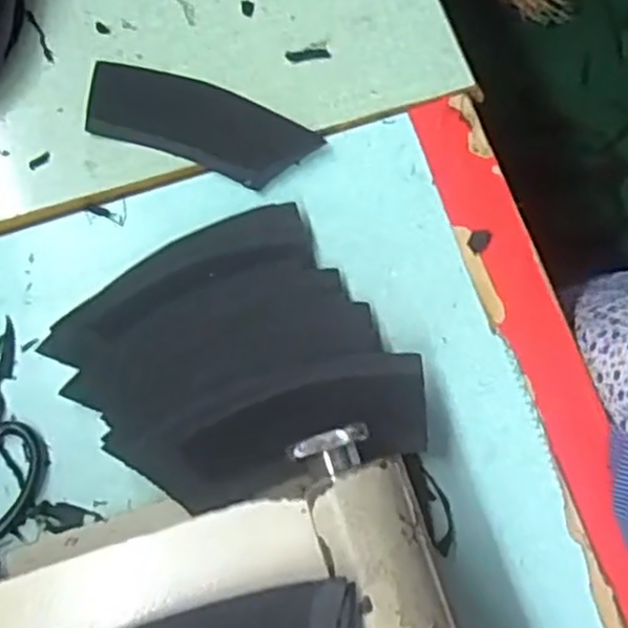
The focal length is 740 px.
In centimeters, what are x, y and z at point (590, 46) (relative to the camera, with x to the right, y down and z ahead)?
(50.5, -48.9, 135.3)

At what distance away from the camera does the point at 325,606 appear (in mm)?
288

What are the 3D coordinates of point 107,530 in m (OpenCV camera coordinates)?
(-0.117, 0.122, 0.424)

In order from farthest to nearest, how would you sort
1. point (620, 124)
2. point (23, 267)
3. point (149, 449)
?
1. point (620, 124)
2. point (23, 267)
3. point (149, 449)

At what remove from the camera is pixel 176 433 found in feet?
1.39

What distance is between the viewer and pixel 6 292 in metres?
0.47

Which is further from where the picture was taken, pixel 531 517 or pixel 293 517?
pixel 531 517

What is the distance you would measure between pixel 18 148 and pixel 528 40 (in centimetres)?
110.8

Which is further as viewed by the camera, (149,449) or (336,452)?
(149,449)

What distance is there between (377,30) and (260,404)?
0.892 feet

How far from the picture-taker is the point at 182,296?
0.46 metres

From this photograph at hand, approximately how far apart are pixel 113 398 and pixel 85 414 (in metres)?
0.03

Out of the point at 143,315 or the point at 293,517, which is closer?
the point at 293,517

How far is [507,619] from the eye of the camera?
441 millimetres

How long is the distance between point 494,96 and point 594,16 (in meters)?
0.26

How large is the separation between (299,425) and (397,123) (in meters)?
0.21

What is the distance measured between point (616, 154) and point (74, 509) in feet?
3.85

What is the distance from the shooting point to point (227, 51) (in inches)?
19.58

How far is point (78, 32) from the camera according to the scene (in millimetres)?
496

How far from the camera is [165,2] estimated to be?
50.4cm

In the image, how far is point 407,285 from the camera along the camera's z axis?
0.48 meters

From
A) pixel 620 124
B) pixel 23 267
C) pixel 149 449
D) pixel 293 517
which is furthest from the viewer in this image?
pixel 620 124

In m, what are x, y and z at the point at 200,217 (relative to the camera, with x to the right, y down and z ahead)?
(-0.075, -0.063, 0.477)
